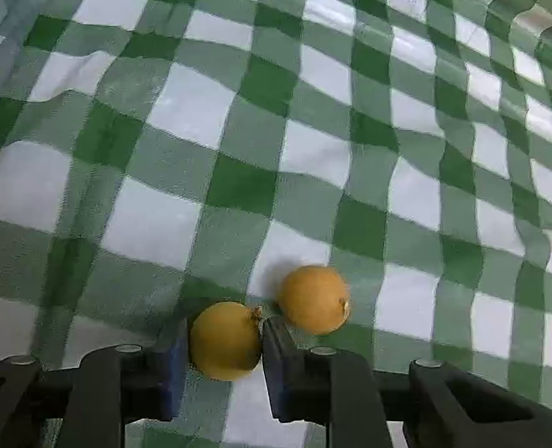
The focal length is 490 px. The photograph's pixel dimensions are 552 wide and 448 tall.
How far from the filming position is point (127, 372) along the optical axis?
0.098 meters

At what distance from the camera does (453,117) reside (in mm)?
285

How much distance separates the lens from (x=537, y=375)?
23.8cm

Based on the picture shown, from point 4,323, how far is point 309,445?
120 mm

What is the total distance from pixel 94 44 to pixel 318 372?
6.93 inches

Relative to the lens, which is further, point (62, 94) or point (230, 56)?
point (230, 56)

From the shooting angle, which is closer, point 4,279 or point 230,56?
point 4,279

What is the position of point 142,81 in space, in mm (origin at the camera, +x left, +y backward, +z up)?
(56, -197, 61)

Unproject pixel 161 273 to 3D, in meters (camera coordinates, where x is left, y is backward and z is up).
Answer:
(0.041, -0.173, -0.018)

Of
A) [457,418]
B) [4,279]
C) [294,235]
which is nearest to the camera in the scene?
[457,418]

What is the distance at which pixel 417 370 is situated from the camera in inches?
3.77

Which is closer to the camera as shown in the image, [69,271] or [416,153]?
[69,271]

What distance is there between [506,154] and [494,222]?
0.060m

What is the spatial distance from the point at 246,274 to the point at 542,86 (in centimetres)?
31.3

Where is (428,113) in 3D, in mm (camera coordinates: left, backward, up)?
(-92, -277, 65)

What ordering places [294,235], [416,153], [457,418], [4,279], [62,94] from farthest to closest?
[416,153]
[294,235]
[62,94]
[4,279]
[457,418]

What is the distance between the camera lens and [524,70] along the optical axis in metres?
0.351

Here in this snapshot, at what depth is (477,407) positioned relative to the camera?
0.082 metres

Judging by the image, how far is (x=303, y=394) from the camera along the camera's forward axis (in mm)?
99

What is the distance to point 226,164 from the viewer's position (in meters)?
0.204

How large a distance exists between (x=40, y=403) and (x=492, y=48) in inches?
15.08

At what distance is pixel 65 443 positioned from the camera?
6.4cm

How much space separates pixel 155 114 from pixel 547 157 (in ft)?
0.914
